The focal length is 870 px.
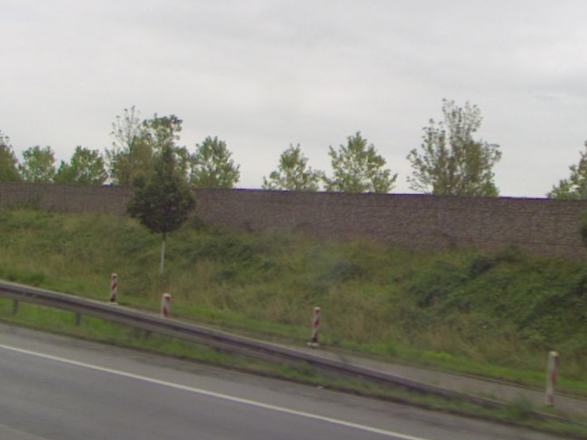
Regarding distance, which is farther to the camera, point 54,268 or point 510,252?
point 54,268

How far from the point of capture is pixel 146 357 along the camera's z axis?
1470 centimetres

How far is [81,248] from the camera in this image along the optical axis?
43169mm

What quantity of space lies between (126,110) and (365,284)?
2354 centimetres

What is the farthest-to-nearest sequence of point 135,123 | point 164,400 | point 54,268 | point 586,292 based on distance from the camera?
point 135,123 → point 54,268 → point 586,292 → point 164,400

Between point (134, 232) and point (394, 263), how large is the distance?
15958 millimetres

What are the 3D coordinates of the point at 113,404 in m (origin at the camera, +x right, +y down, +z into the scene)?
(-1.96, 1.94, 9.42)

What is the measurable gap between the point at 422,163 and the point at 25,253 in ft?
69.3

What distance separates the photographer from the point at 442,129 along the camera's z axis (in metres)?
35.4

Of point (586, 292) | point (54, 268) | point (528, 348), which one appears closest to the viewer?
point (528, 348)

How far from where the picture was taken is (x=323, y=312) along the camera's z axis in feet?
101

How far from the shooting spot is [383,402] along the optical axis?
42.1 feet

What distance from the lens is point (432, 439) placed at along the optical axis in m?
9.76

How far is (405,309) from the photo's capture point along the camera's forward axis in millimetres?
29271

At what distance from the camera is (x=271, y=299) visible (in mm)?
32581

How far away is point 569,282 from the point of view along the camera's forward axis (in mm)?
27238

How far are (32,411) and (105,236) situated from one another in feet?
119

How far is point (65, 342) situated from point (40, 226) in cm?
3306

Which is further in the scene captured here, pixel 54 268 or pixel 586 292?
pixel 54 268

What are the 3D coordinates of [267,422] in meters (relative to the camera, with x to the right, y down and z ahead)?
(-0.28, 2.17, 9.49)

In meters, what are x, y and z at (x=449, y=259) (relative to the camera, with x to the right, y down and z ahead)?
(5.63, 1.37, 31.03)

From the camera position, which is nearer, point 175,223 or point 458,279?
point 458,279

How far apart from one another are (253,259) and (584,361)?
54.6 feet
